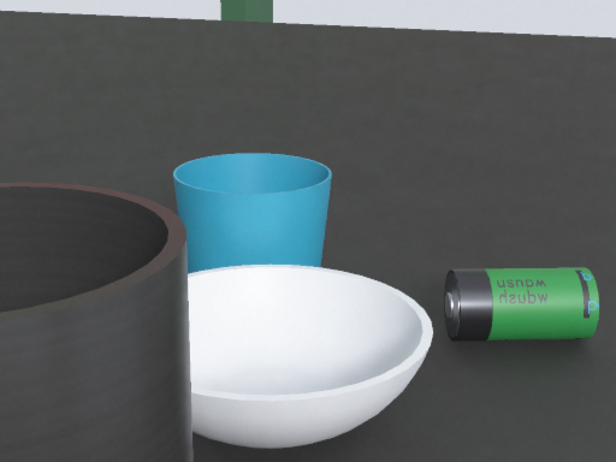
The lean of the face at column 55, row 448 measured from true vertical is 0°.
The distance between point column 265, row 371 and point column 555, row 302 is 105 mm.
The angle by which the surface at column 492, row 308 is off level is 73°.
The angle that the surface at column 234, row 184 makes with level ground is 85°.
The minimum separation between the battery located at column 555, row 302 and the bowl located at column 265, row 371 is 30 mm.
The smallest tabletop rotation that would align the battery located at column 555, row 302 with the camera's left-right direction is 4°.
